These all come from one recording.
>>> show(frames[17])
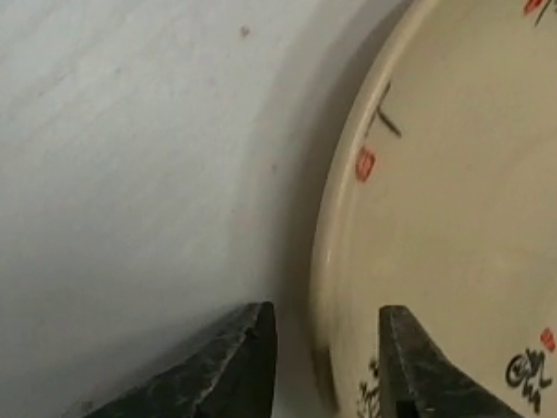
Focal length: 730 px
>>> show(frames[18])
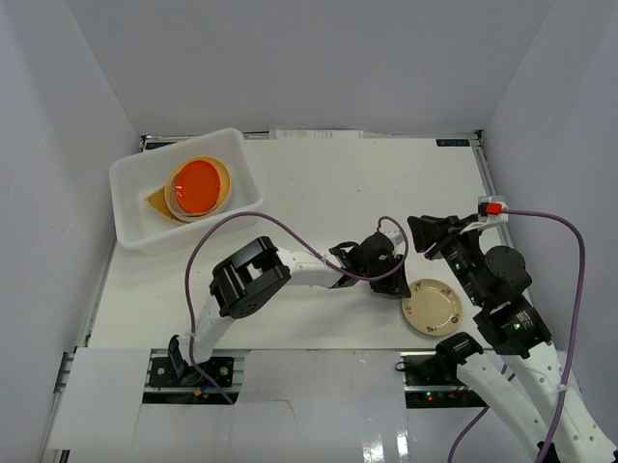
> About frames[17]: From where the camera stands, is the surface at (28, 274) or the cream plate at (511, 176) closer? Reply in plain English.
It's the surface at (28, 274).
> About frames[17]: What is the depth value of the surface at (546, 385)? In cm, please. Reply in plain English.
21.9 cm from the camera.
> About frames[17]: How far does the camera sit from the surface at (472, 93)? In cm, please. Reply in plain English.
Around 17.5 cm.
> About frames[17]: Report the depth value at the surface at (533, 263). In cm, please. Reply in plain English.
About 21.0 cm.
